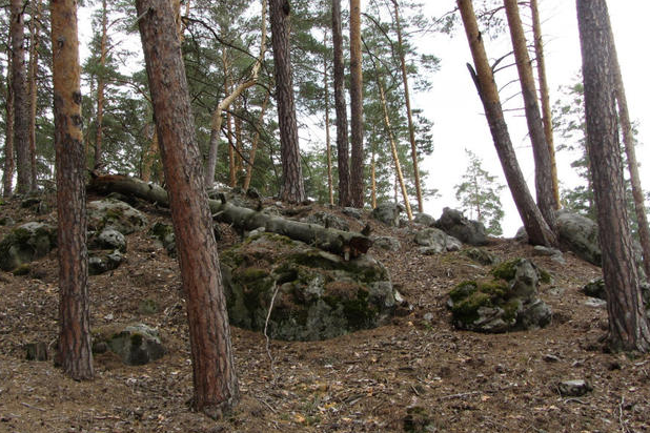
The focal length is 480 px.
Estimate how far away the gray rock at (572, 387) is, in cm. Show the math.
Edge pixels: (556, 388), (592, 388)
Physical size ≈ 30.7 cm
Apparent size = 592 - 556 = 36 px
Depth = focal length * physical size / apparent size = 480 * 30.7 / 36 = 409.3 cm
